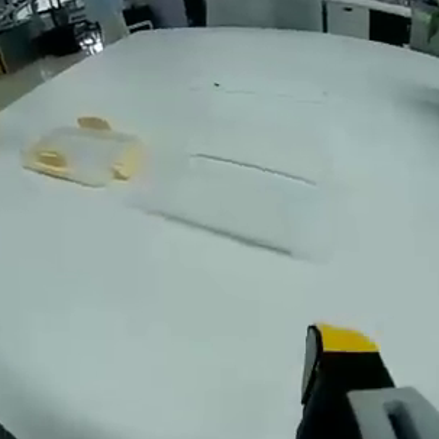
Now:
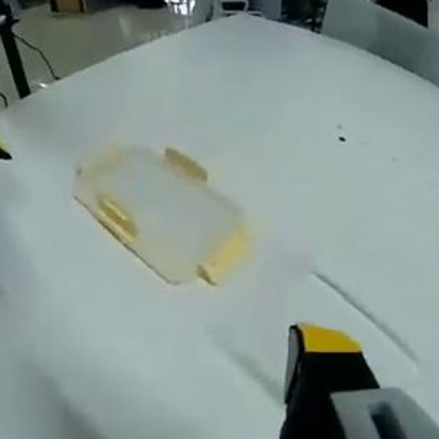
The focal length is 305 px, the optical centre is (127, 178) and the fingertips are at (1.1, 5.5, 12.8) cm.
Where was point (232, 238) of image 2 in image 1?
[132, 149]
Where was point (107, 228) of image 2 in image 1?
[47, 173]
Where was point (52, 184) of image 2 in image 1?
[4, 165]
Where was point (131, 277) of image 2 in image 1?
[67, 192]
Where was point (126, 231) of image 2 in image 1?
[59, 166]
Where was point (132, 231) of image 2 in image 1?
[63, 163]
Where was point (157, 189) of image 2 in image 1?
[77, 145]
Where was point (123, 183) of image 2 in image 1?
[53, 144]
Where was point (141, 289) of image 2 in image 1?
[75, 195]
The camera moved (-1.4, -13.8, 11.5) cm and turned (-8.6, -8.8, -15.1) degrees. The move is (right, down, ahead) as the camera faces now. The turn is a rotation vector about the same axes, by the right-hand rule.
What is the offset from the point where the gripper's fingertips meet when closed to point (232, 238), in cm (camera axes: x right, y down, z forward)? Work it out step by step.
In image 1: (132, 149)
Lens distortion: small
With the camera's turn undone = (132, 149) rotated by (8.6, 8.8, 15.1) degrees = (194, 110)
Disparity in y = 110 - 238 = -128 px
Pixels from centre = 110 - 178 = -68 px
Depth = (focal length * move down - pixels from centre * move ahead) / disparity = (305 * (-13.8) - (-68) * 11.5) / (-128) = (-4209 - (-782)) / (-128) = -3427 / (-128) = 26.8 cm
Right of the camera ≈ 9.7 cm
Down from the camera ≈ 5.6 cm
Offset = (right, down, depth) - fingertips = (9.7, 5.6, 26.8) - (1.1, 5.5, 12.8) = (8.6, 0.1, 14.0) cm
Between the fingers? no
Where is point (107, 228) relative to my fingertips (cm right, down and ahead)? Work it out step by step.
In image 1: (47, 173)
Lens distortion: small
With the camera's turn undone = (47, 173) rotated by (8.6, 8.8, 15.1) degrees = (104, 113)
Disparity in y = 113 - 228 = -115 px
Pixels from centre = 113 - 178 = -65 px
Depth = (focal length * move down - pixels from centre * move ahead) / disparity = (305 * (-13.8) - (-65) * 11.5) / (-115) = (-4209 - (-747.5)) / (-115) = -3461.5 / (-115) = 30.1 cm
Right of the camera = (x - centre x) * depth / focal length = (107 - 127) * 30.1 / 305 = -2.0 cm
Down from the camera = (y - centre y) * depth / focal length = (228 - 178) * 30.1 / 305 = 4.9 cm
Offset = (right, down, depth) - fingertips = (-2.0, 4.9, 30.1) - (1.1, 5.5, 12.8) = (-3.1, -0.6, 17.3) cm
Between the fingers? no
